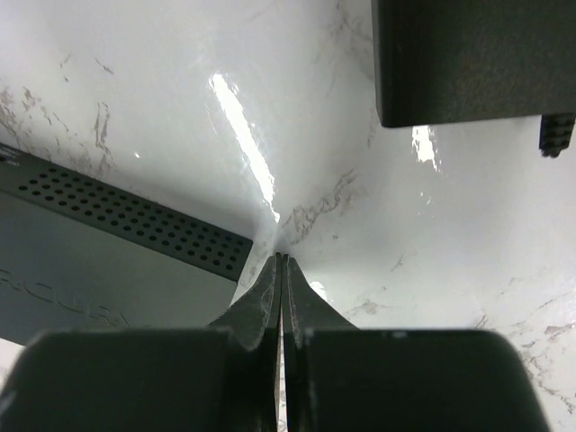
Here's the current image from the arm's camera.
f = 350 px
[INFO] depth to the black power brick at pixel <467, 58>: 6.7cm
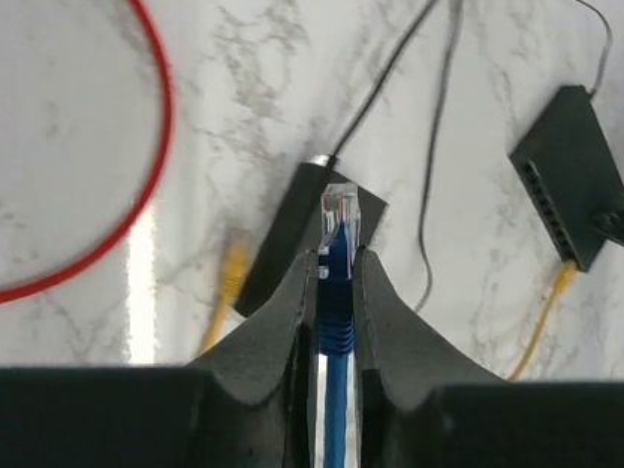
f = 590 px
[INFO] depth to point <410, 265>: 46.6cm
